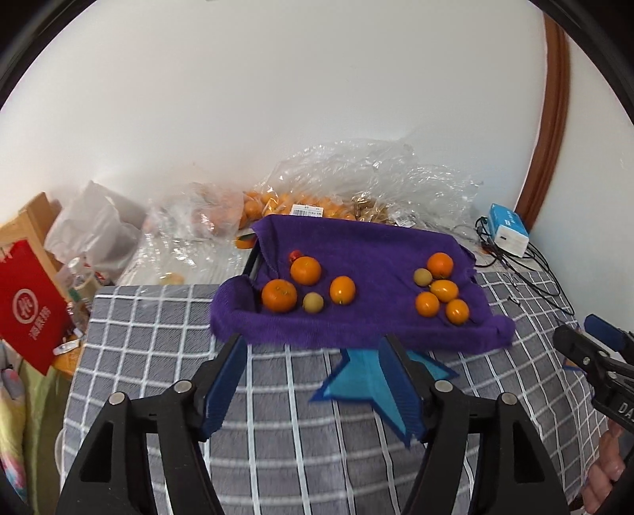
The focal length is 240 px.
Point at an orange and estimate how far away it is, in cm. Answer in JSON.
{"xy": [304, 269], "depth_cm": 30.8}
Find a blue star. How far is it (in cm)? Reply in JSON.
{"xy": [357, 380], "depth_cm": 23.4}
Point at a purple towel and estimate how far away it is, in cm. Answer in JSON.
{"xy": [381, 258], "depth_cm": 36.9}
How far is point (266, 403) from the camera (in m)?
0.211
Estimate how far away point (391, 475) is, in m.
0.157
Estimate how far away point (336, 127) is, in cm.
41.0
